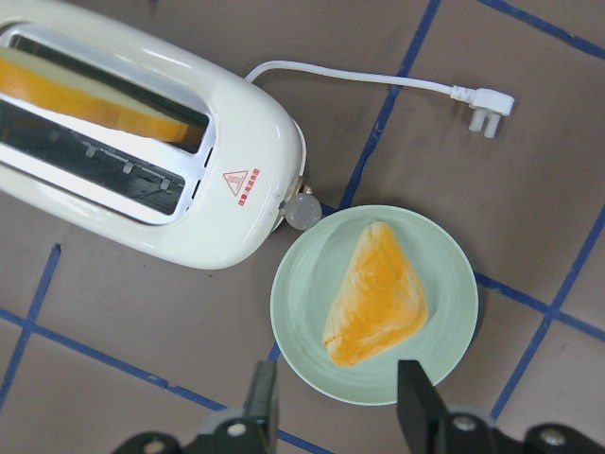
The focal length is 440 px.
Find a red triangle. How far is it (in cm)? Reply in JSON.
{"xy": [233, 179], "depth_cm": 27.1}
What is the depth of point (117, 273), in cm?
44.7
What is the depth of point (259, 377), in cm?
14.2
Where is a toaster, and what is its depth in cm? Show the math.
Position in the image: (194, 196)
Endpoints: (93, 232), (170, 44)
Size in the image = √((170 - 93)² + (232 - 44)²) = 203 px
True size ≈ 12.8 cm
Distance from the camera = focal length · true size / size in the image = 440 · 12.8 / 203 = 27.7 cm
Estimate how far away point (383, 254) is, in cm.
39.9
